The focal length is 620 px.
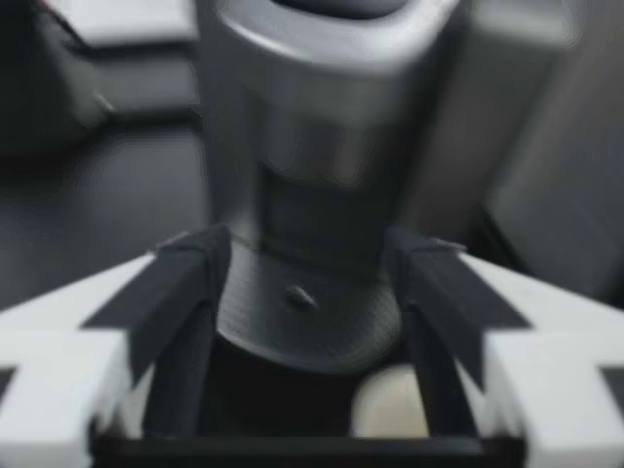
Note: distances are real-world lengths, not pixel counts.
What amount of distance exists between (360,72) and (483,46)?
0.277 feet

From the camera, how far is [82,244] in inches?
21.49

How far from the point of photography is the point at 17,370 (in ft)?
0.207

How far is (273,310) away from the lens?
48.1cm

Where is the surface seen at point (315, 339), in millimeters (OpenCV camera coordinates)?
(5, 73, 466)

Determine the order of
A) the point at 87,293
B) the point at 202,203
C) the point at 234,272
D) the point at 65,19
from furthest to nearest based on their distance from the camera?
the point at 65,19
the point at 202,203
the point at 234,272
the point at 87,293

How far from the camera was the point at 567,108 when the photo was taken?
0.500m

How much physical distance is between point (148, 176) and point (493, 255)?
13.48 inches

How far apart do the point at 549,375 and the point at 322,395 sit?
16.63 inches

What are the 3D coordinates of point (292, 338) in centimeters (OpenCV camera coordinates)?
(-1.3, 7.2, 46.5)

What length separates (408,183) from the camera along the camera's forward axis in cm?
43.7

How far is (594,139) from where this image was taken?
1.591 ft

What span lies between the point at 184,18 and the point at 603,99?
1.805ft

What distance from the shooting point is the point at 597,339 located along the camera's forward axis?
0.066 metres

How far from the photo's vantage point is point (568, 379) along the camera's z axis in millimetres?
61

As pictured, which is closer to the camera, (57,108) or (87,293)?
(87,293)

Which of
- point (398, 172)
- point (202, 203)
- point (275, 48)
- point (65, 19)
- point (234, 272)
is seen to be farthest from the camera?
point (65, 19)

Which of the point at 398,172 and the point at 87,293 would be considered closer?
the point at 87,293

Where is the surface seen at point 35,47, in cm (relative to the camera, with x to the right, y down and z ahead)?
(-26.9, -19.3, 60.9)

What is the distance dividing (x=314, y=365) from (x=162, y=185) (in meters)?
0.254

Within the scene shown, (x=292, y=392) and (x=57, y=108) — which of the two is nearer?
(x=292, y=392)

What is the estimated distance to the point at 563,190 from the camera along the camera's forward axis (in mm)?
531

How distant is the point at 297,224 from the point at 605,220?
9.61 inches
